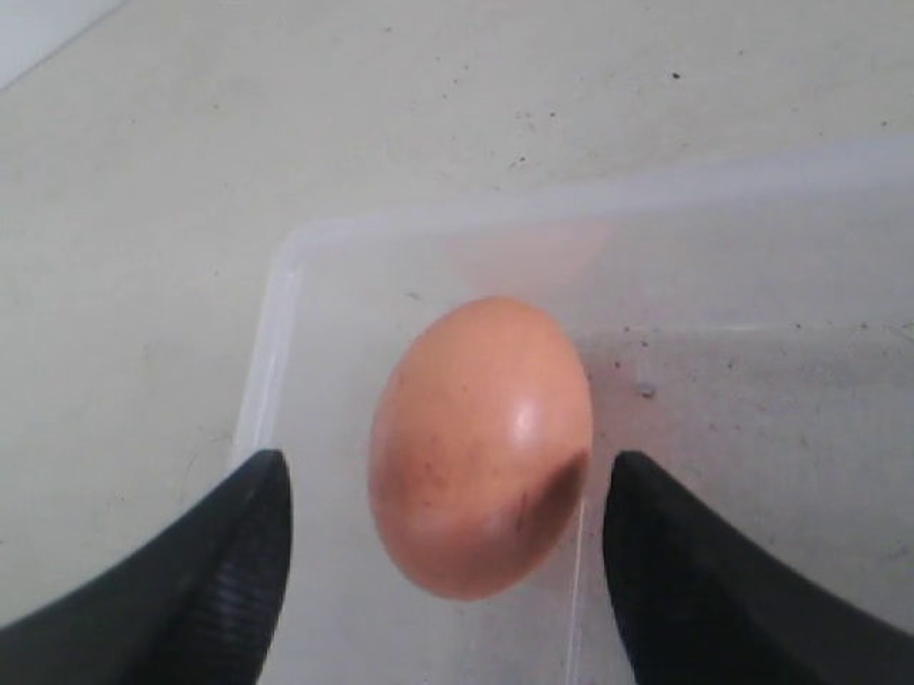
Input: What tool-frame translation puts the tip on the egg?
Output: Right: 0.2 inches, up: 0.3 inches, forward: 0.1 inches.
